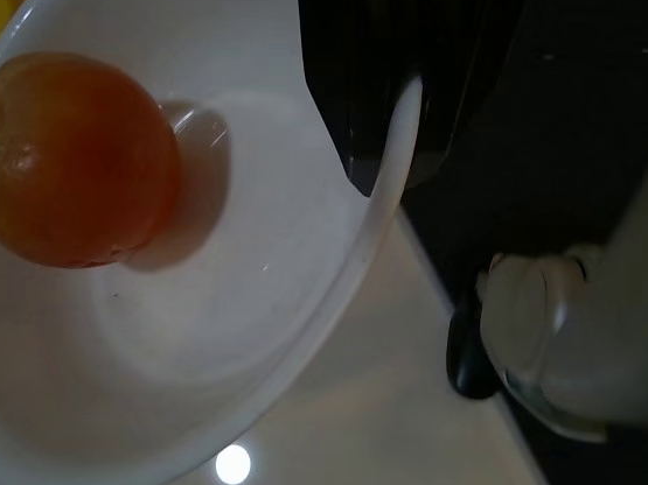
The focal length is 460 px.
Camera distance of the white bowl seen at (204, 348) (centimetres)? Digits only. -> 13.1
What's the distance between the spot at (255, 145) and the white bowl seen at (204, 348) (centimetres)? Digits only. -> 6.1
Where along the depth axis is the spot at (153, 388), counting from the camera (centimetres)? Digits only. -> 13.2
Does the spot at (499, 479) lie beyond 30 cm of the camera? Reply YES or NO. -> YES
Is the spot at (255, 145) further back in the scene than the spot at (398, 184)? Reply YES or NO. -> YES
